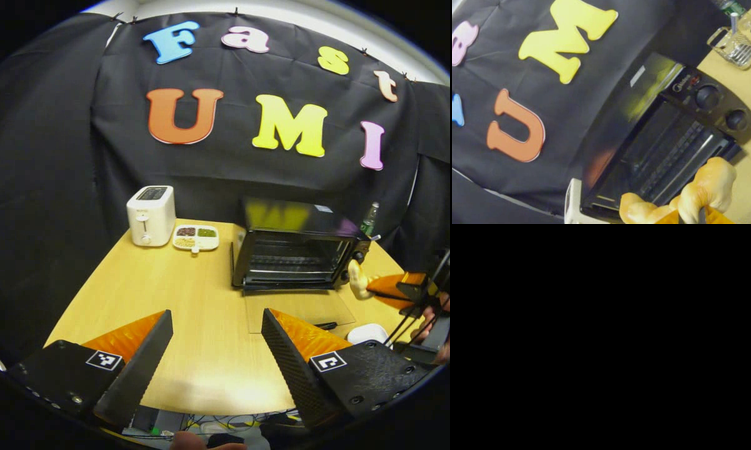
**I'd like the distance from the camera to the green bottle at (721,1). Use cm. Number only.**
45.4

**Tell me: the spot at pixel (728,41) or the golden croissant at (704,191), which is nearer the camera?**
golden croissant at (704,191)

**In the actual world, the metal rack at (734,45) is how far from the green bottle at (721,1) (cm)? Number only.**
22.2

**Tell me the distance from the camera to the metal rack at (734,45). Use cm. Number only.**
39.1

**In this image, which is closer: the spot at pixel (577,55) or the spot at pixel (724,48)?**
spot at pixel (724,48)

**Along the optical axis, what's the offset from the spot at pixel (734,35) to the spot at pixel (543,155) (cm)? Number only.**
45.7

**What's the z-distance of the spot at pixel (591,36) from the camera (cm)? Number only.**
74.3

